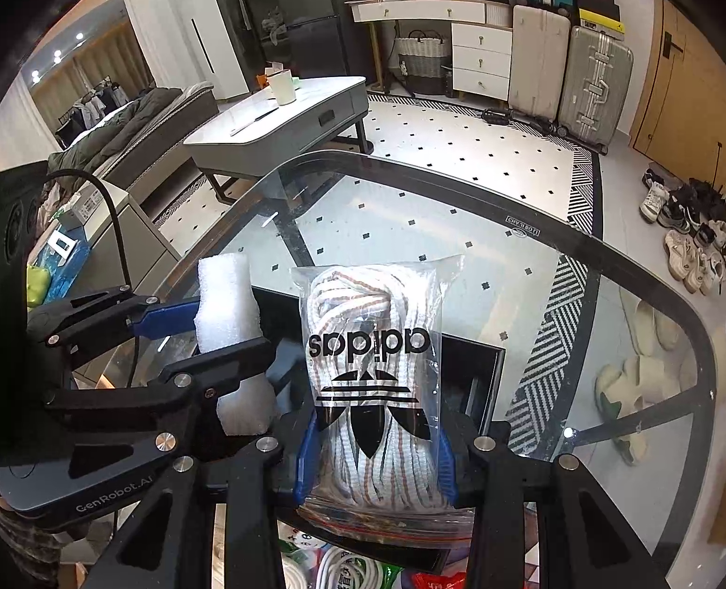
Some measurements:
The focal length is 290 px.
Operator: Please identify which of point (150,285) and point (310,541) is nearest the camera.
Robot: point (310,541)
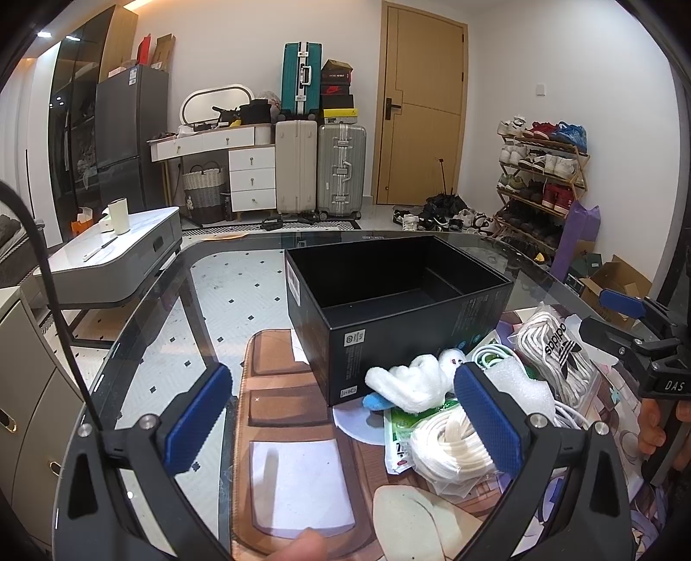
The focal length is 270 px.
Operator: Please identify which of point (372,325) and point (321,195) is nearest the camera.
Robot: point (372,325)
